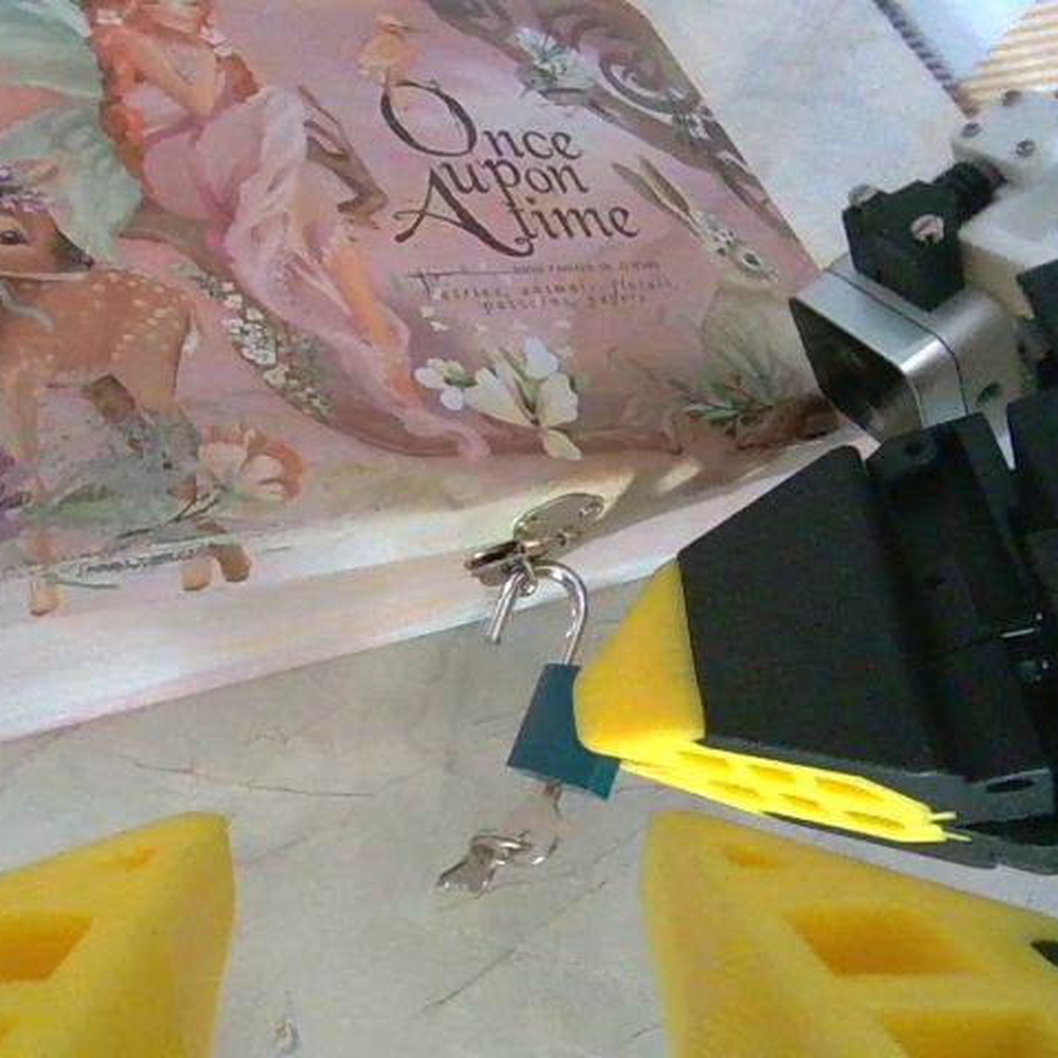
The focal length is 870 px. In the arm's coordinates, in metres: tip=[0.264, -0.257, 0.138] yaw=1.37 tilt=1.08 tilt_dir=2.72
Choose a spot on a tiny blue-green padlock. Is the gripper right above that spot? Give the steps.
Tiny blue-green padlock: at (565, 741)
Spot straight below the gripper: (338, 914)
Error right in the picture ≈ 0.050 m
Error up in the picture ≈ 0.038 m
Picture right, in the arm's axes = (cos(yaw), sin(yaw)) = (cos(1.37), sin(1.37)) = (0.199, 0.980)
Picture up, in the arm's axes = (-sin(yaw), cos(yaw)) = (-0.980, 0.199)
Move = error right × picture right + error up × picture up = 0.050 × (0.199, 0.980) + 0.038 × (-0.980, 0.199) = (-0.027, 0.057) m
Target = tip + move = (0.264, -0.257) + (-0.027, 0.057) = (0.237, -0.200) m
Length of the move = √((-0.027)² + 0.057²) = 0.063 m
Lined up (within 0.02 m)? 0.063 ≥ 0.02, so no
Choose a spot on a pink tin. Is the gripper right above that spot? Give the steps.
Pink tin: at (245, 289)
Spot straight below the gripper: (338, 914)
Error right in the picture ≈ -0.026 m
Error up in the picture ≈ 0.111 m
Picture right, in the arm's axes = (cos(yaw), sin(yaw)) = (cos(1.37), sin(1.37)) = (0.199, 0.980)
Picture up, in the arm's axes = (-sin(yaw), cos(yaw)) = (-0.980, 0.199)
Move = error right × picture right + error up × picture up = -0.026 × (0.199, 0.980) + 0.111 × (-0.980, 0.199) = (-0.114, -0.003) m
Target = tip + move = (0.264, -0.257) + (-0.114, -0.003) = (0.150, -0.260) m
Length of the move = √((-0.114)² + (-0.003)²) = 0.114 m
Lined up (within 0.02 m)? 0.114 ≥ 0.02, so no
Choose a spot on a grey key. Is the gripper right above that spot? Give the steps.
Grey key: at (505, 849)
Spot straight below the gripper: (338, 914)
Error right in the picture ≈ 0.065 m
Error up in the picture ≈ 0.030 m
Picture right, in the arm's axes = (cos(yaw), sin(yaw)) = (cos(1.37), sin(1.37)) = (0.199, 0.980)
Picture up, in the arm's axes = (-sin(yaw), cos(yaw)) = (-0.980, 0.199)
Move = error right × picture right + error up × picture up = 0.065 × (0.199, 0.980) + 0.030 × (-0.980, 0.199) = (-0.016, 0.070) m
Target = tip + move = (0.264, -0.257) + (-0.016, 0.070) = (0.248, -0.187) m
Length of the move = √((-0.016)² + 0.070²) = 0.072 m
Lined up (within 0.02 m)? 0.072 ≥ 0.02, so no
